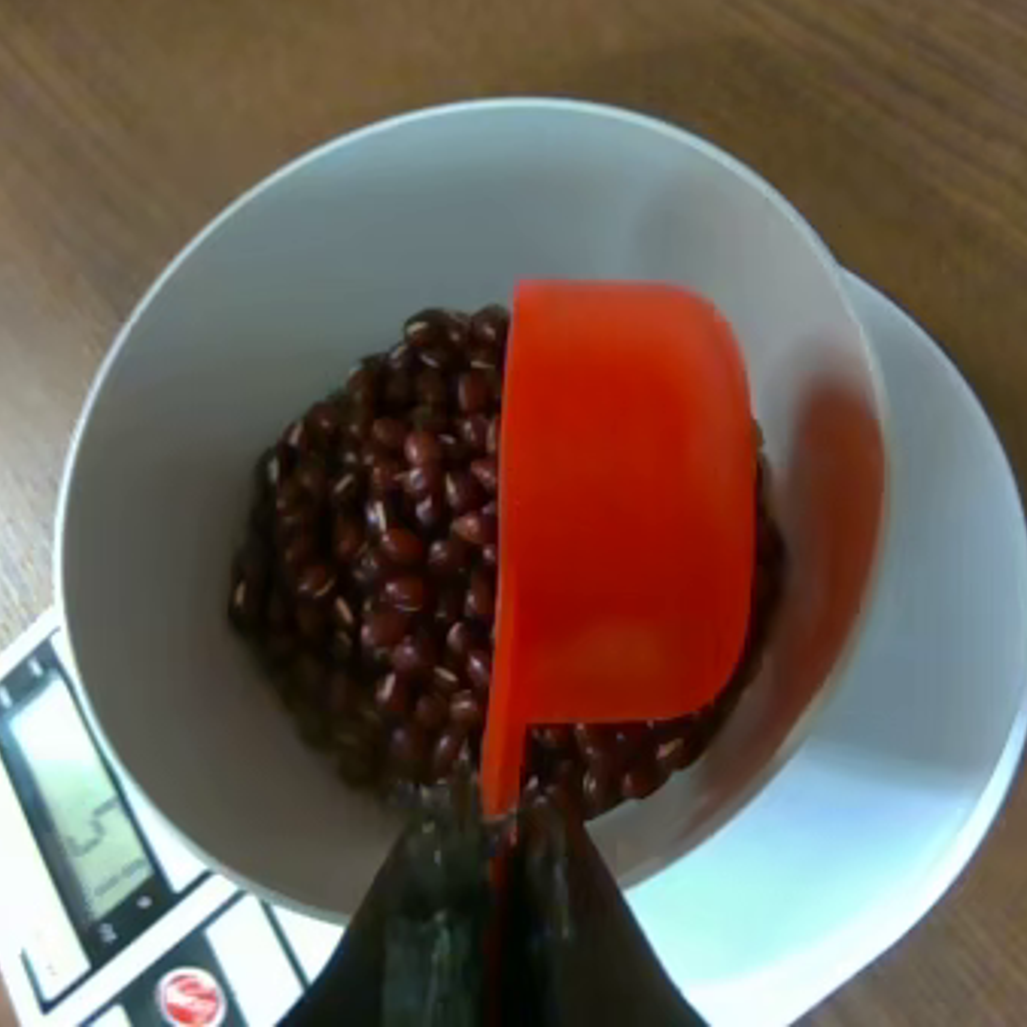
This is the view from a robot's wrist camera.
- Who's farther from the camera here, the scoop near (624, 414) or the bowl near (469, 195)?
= bowl
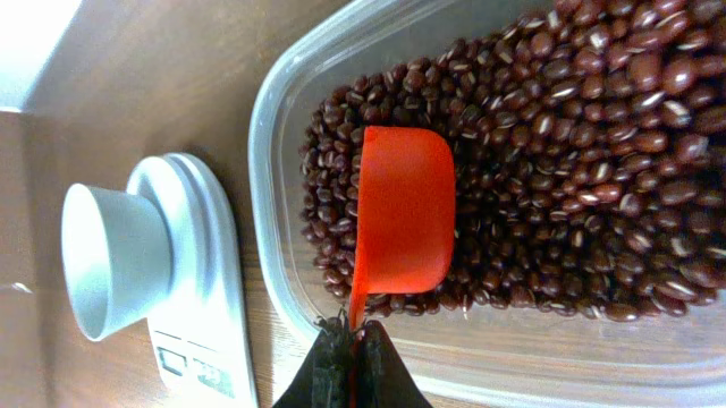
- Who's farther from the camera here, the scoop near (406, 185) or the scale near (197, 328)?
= scale
